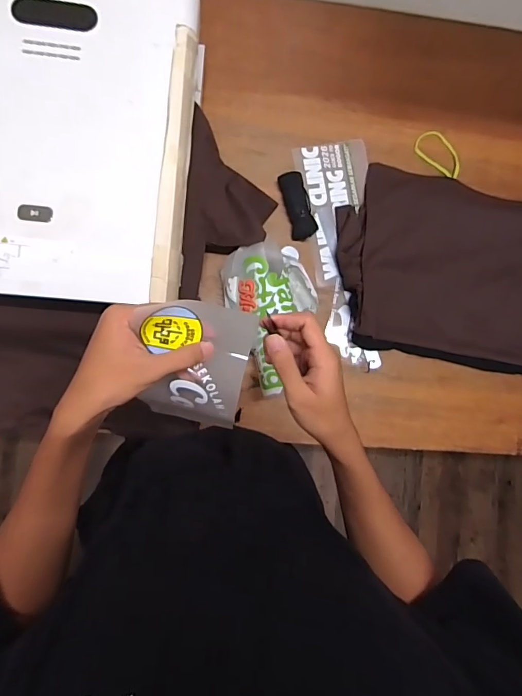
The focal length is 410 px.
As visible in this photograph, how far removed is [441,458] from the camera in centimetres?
164.6

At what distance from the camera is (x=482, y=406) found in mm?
838

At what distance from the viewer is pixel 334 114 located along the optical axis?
82.8 cm

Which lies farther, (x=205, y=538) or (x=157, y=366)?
(x=205, y=538)

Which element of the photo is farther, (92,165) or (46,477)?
(92,165)

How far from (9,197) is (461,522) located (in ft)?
6.044

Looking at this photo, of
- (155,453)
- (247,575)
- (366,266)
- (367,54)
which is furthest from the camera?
(367,54)

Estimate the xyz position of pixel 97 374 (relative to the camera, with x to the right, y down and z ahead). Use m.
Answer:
(-0.134, 0.022, 0.335)

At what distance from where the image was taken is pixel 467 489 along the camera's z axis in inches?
65.90

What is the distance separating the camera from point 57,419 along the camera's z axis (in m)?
0.339

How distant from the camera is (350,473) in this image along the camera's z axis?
1.321 ft

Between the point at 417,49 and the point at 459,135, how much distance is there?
20.8cm

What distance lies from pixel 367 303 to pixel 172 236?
1.235ft

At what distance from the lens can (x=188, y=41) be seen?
24.97 inches

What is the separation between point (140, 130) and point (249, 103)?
301mm

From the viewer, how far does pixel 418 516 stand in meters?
1.643

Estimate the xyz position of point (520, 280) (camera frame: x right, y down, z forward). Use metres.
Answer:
(0.543, -0.141, 0.857)

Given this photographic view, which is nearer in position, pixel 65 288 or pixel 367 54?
pixel 65 288

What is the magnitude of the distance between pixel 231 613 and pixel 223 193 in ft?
2.201

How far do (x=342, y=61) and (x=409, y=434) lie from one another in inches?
30.54

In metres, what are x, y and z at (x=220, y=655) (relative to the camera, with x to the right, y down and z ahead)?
(-0.042, 0.316, 0.421)

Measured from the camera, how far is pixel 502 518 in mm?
1697

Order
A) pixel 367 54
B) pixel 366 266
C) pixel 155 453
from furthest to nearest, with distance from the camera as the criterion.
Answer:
pixel 367 54 > pixel 366 266 > pixel 155 453
